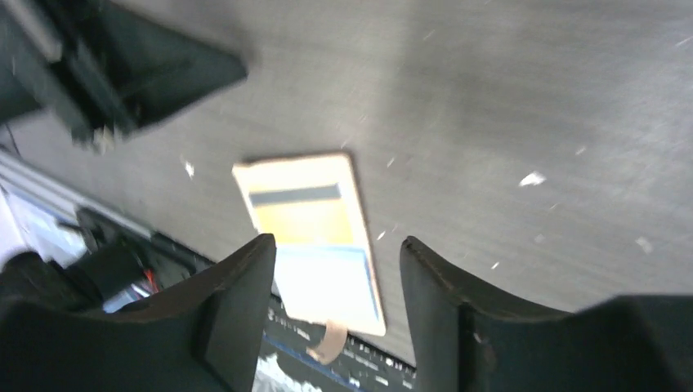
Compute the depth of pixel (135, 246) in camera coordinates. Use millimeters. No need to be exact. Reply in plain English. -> Along the camera's viewing axis, pixel (135, 246) is 414 millimetres out.
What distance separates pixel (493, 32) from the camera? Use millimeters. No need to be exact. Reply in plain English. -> From the viewpoint of this photo, pixel (493, 32) is 174 millimetres away.
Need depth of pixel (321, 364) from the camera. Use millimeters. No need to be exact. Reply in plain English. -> Pixel (321, 364) is at a depth of 363 millimetres.
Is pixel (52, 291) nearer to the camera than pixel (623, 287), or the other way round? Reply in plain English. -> Between pixel (623, 287) and pixel (52, 291), the one more in the foreground is pixel (623, 287).
